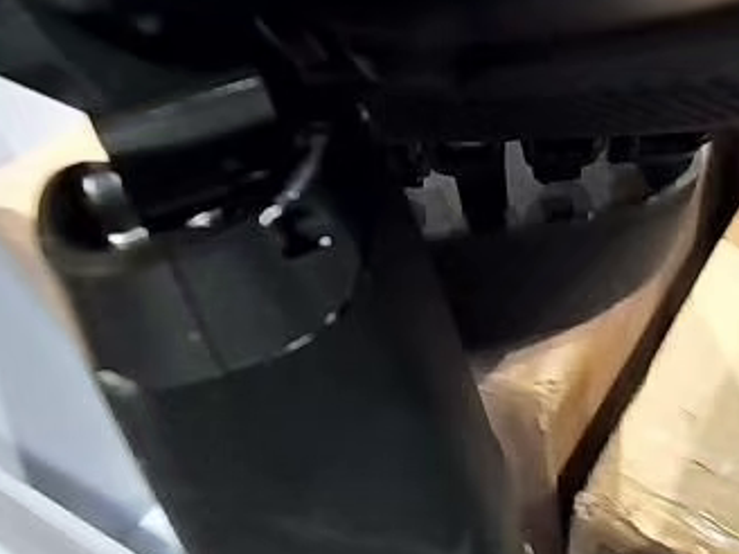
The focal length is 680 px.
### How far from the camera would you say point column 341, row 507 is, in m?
0.069 m.

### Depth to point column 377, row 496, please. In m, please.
0.069 m.

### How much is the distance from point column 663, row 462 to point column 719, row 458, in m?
0.014 m.

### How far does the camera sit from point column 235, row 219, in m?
0.059 m.

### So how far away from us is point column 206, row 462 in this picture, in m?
0.066 m.

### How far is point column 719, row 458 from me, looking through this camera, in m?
0.162 m.

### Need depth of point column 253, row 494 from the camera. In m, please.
0.067 m.

